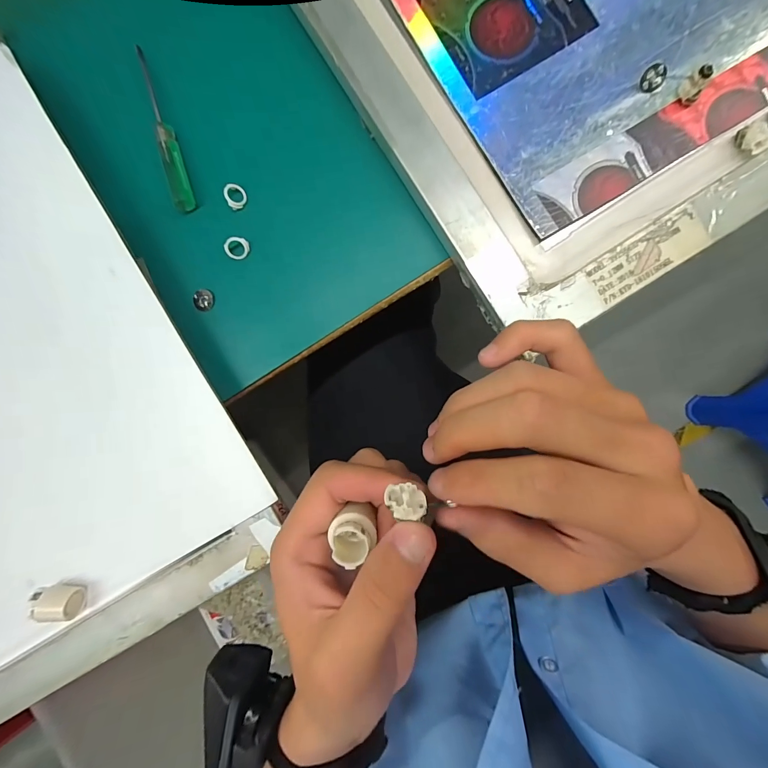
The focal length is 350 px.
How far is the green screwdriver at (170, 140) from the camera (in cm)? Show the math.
Edge pixels: (137, 45), (188, 213)
True size across the view ≈ 12.1 cm
Apparent size = √((188 - 137)² + (213 - 45)²) = 176 px
Depth = focal length × true size / apparent size = 350 × 12.1 / 176 = 24.1 cm
